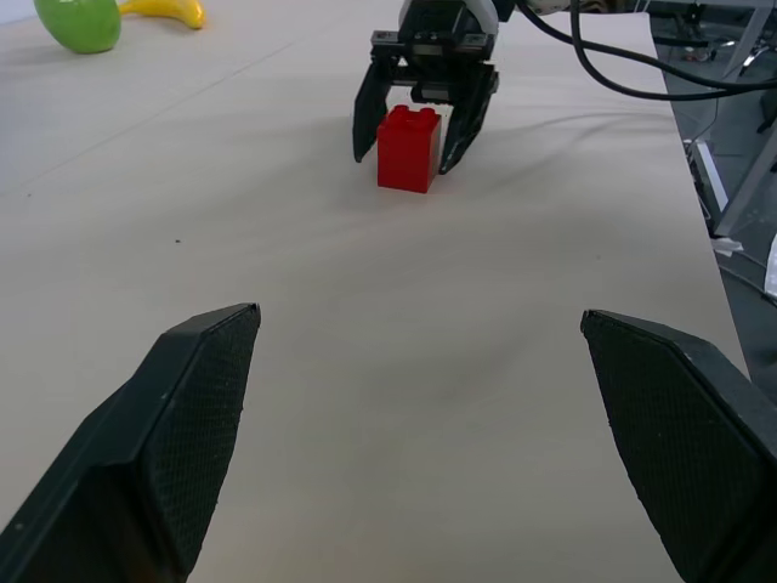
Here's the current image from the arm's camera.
How far off is the red cube from whoever took this picture in inches? Round it. Return JSON.
Answer: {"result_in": 11}
Can you tell whether the red cube is broader than 0.9 inches? Return JSON.
Answer: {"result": true}
